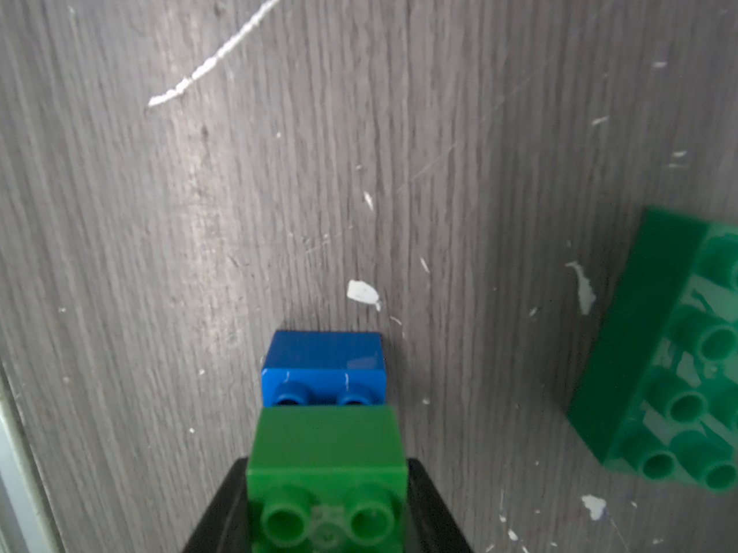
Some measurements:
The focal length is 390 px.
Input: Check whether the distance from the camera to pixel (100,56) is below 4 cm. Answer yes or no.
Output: no
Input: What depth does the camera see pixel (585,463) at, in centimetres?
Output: 13.2 cm
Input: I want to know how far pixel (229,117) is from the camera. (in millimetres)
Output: 93 mm
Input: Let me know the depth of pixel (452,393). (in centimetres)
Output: 12.2 cm
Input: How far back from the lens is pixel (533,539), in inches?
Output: 5.6 in
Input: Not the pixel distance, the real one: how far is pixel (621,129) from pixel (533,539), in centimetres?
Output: 12.5 cm
